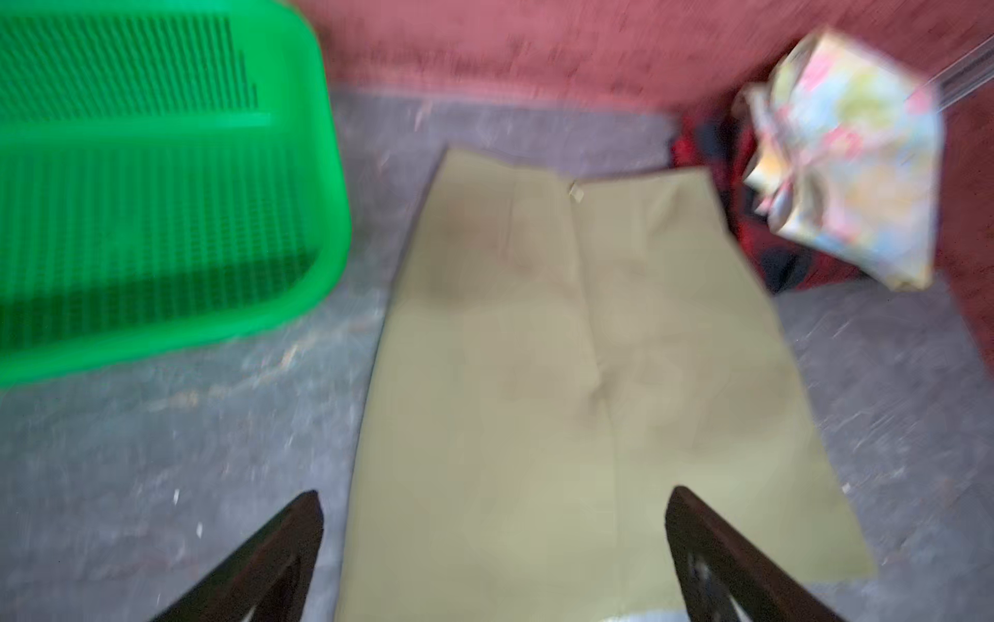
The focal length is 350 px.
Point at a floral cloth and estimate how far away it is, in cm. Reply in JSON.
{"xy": [847, 119], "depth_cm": 38.7}
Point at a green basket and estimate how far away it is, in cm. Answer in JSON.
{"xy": [174, 203], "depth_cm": 31.1}
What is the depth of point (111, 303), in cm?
28.1
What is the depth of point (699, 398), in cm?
35.3
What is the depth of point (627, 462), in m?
0.322
